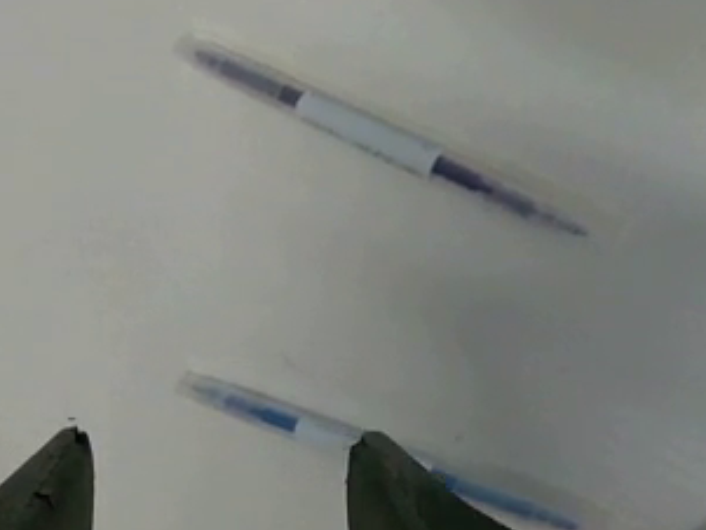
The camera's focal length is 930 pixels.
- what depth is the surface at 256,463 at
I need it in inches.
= 12.7
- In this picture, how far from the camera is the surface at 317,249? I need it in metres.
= 0.297
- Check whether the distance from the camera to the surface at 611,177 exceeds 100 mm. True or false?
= True
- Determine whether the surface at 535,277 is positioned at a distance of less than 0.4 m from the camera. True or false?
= True
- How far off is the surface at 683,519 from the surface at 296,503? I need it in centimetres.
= 12.5
